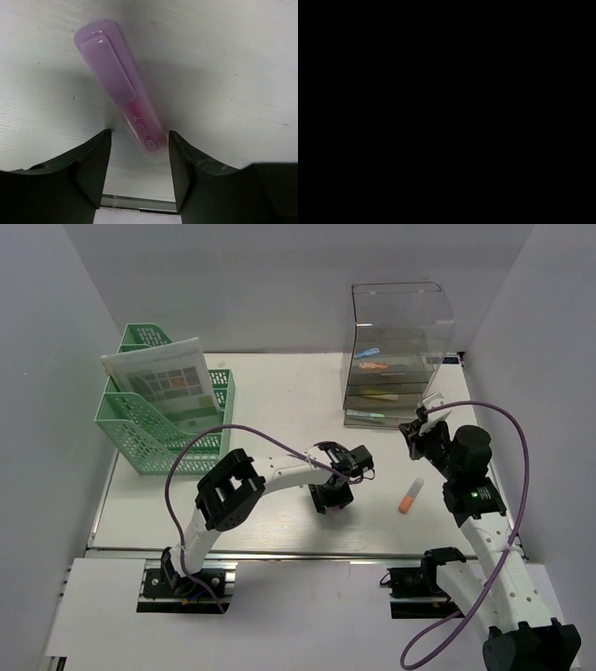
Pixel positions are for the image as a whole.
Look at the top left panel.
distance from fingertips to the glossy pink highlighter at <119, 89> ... 5.4cm
